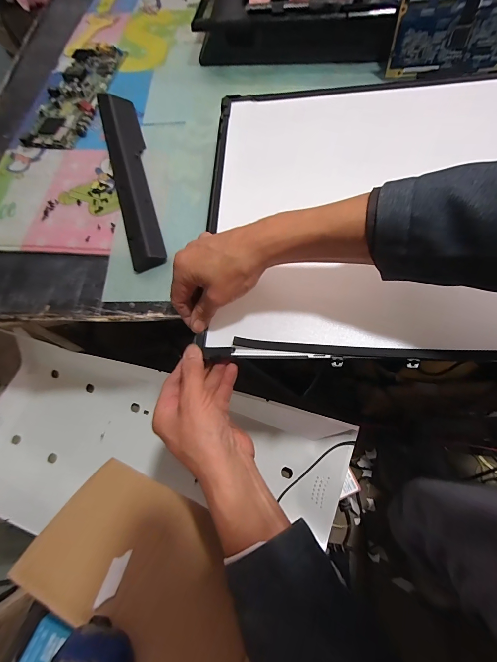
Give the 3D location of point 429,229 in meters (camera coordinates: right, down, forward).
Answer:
(0.130, -0.073, 0.222)

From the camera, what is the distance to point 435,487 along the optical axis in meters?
0.352

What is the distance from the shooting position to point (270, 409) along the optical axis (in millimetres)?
541

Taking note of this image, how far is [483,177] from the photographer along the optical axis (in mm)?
206

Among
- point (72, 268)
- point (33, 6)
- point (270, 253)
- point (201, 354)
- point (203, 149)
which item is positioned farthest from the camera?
point (33, 6)

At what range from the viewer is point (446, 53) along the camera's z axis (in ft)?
1.603

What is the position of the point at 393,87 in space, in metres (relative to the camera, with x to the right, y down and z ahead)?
(0.206, -0.347, 0.441)

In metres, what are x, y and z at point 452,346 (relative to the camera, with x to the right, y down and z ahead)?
(0.200, 0.015, 0.303)

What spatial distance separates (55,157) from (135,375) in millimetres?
407

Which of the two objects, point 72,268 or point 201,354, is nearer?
point 201,354

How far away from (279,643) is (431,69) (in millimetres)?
764

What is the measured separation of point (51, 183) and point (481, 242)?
0.583 meters

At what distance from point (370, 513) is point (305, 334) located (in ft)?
1.349

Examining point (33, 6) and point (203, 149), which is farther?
point (33, 6)

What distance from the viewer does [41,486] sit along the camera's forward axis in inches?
22.70

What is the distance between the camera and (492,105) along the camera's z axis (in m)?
0.454

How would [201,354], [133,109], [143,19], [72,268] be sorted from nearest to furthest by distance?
1. [201,354]
2. [72,268]
3. [133,109]
4. [143,19]

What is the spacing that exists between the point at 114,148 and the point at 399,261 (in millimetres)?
486

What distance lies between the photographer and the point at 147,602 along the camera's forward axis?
0.279 m

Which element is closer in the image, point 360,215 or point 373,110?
point 360,215

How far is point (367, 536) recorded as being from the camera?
528mm

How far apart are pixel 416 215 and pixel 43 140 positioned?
60.4 cm

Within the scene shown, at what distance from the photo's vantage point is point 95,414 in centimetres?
64.3
